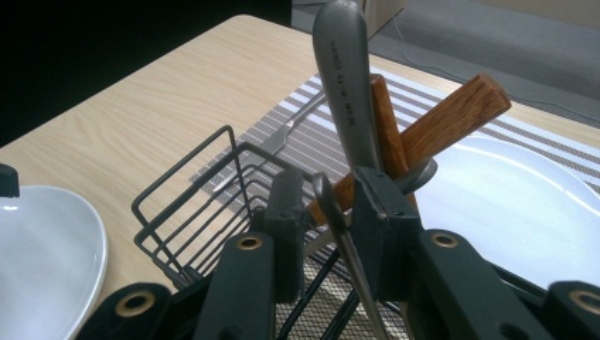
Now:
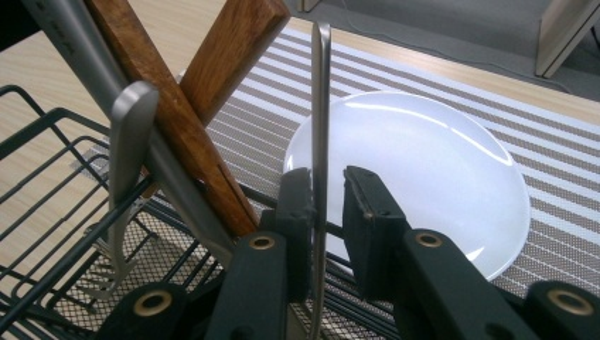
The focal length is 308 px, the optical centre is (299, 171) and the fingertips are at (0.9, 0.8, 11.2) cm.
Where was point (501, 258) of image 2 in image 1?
out of view
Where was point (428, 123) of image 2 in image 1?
[521, 171]
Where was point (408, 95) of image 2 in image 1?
[498, 141]
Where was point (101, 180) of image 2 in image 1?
[247, 201]
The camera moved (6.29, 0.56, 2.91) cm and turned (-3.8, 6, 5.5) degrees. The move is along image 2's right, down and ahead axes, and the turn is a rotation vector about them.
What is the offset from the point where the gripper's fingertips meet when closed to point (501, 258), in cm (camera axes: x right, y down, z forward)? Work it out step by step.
Same point in image 1: out of view, so can't triangulate
Depth: about 22.0 cm
Right of the camera: about 14.6 cm
Down from the camera: about 6.3 cm
From the fingertips = (right, down, depth) - fingertips = (14.6, 6.3, 22.0) - (0.9, 0.8, 11.2) = (13.7, 5.5, 10.8) cm
Would closing now pinch that exact spot? no
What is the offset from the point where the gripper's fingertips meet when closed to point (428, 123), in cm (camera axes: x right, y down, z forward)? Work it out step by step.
Same point in image 1: (521, 171)
Lens distortion: small
Corrected for the turn = (521, 171) rotated by (3.8, -6, -5.5) degrees = (474, 133)
Shift in x = 474 - 428 = 46 px
Pixels from centre = 474 - 299 = 175 px
Depth = (focal length * move right - pixels from centre * move ahead) / shift = (308 * 6.29 - 175 * 2.91) / 46 = (1937.32 - 509.25) / 46 = 1428.07 / 46 = 31.0 cm
Right of the camera = (x - centre x) * depth / focal length = (428 - 299) * 31.0 / 308 = 13.0 cm
Down from the camera = (y - centre y) * depth / focal length = (123 - 171) * 31.0 / 308 = -4.8 cm
From the fingertips = (right, down, depth) - fingertips = (13.0, -4.8, 31.0) - (0.9, 0.8, 11.2) = (12.1, -5.6, 19.8) cm
Would closing now pinch that exact spot? no
